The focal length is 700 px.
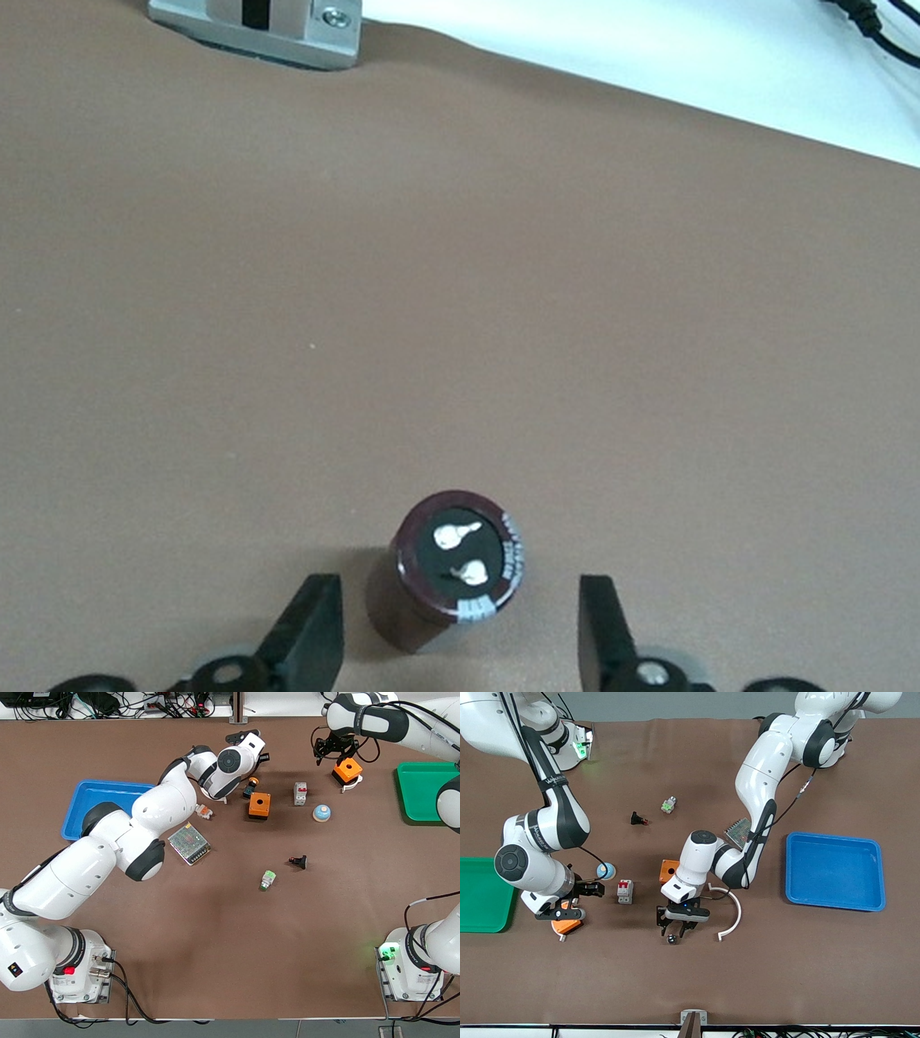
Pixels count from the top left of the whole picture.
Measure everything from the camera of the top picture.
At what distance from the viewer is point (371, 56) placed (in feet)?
1.003

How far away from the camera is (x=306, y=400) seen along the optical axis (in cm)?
21.3

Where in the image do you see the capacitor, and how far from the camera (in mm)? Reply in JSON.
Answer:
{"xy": [455, 568], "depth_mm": 152}

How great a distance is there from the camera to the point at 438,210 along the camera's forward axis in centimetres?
26.9

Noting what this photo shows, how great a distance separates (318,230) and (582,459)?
120mm

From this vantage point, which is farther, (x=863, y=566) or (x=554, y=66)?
(x=554, y=66)

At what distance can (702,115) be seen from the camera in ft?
1.164

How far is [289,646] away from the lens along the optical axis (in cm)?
12.6

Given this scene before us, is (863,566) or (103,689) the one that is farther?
(863,566)

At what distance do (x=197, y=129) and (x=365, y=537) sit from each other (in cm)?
16.0

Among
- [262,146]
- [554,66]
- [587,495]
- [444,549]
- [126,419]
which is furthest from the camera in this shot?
[554,66]

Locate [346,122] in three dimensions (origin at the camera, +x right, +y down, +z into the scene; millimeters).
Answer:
(-44, -88, 281)

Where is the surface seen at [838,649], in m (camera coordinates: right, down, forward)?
(0.123, 0.099, 0.214)

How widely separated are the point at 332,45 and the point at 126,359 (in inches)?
6.22

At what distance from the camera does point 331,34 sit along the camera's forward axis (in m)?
0.292

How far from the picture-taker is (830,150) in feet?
1.226

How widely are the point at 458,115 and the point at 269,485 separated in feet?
0.593

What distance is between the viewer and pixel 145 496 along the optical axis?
18.6 centimetres
